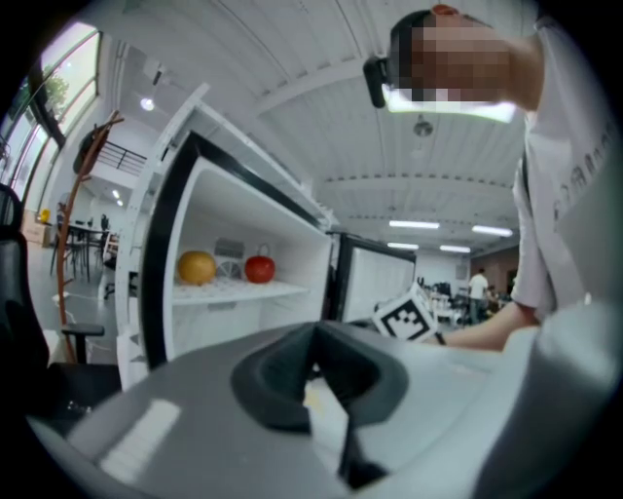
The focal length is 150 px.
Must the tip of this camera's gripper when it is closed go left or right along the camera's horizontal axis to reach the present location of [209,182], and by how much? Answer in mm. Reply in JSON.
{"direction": "left", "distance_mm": 137}

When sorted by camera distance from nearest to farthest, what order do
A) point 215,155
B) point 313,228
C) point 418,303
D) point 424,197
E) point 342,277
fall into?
point 215,155 → point 418,303 → point 313,228 → point 342,277 → point 424,197

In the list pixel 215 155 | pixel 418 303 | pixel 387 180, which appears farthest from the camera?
pixel 387 180

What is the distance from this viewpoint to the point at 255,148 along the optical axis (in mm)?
860

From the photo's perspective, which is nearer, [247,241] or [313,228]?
[313,228]

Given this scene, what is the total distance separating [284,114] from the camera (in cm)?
147.9

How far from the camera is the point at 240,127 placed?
153.0 centimetres

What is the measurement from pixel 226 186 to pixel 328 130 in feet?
7.086

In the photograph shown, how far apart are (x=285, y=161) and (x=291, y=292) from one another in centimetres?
230.2

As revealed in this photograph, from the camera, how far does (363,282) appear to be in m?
0.448

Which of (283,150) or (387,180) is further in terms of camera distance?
(387,180)

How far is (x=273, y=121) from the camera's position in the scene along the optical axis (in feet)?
5.043

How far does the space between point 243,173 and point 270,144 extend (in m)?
2.131

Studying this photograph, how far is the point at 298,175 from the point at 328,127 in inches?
39.51

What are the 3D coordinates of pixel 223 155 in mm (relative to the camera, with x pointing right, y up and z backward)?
(-102, 107, -136)

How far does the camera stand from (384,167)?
2.143 meters

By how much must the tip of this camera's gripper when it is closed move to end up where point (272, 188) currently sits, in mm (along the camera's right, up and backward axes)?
(-70, 146, -101)

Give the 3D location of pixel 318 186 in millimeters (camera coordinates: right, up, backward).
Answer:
(127, 1296, -2913)

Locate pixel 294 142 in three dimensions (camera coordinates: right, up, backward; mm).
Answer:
(-281, 1637, -1966)

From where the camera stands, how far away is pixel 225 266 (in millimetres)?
349

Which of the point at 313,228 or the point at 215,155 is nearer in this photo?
the point at 215,155

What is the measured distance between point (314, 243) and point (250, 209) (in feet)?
0.797

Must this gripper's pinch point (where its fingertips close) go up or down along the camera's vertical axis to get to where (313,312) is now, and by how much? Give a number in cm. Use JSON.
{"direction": "down", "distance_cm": 13.5}

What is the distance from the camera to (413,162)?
183.8cm

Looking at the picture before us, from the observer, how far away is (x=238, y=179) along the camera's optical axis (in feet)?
0.526

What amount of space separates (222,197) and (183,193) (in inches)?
3.74

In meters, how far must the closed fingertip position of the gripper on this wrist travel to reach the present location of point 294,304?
0.363
